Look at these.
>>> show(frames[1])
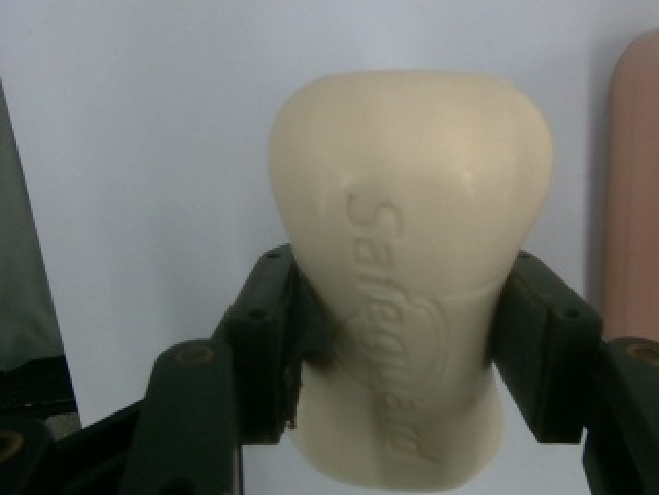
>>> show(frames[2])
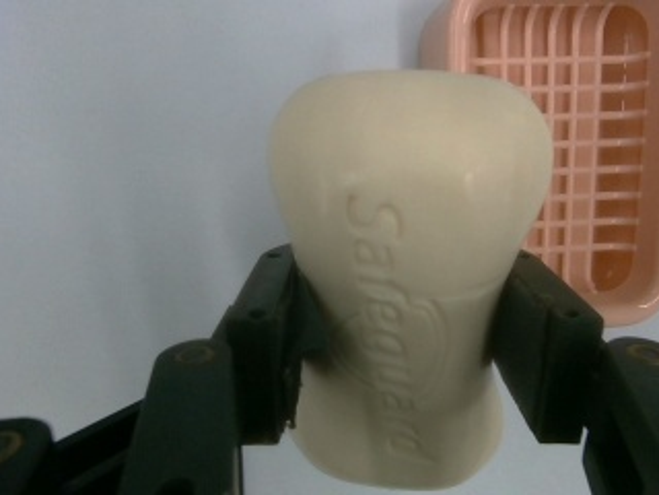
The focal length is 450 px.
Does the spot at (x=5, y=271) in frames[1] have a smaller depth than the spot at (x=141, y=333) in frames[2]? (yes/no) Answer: no
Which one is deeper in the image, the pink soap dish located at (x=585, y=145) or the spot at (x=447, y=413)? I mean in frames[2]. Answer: pink soap dish located at (x=585, y=145)
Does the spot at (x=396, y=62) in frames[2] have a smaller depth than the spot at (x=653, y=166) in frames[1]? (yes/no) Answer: no
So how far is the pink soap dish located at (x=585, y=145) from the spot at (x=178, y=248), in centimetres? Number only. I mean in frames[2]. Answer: 16.2
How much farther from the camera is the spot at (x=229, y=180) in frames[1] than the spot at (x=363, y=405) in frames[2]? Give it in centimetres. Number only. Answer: 8.2
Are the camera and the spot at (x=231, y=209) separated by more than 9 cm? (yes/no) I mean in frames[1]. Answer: yes
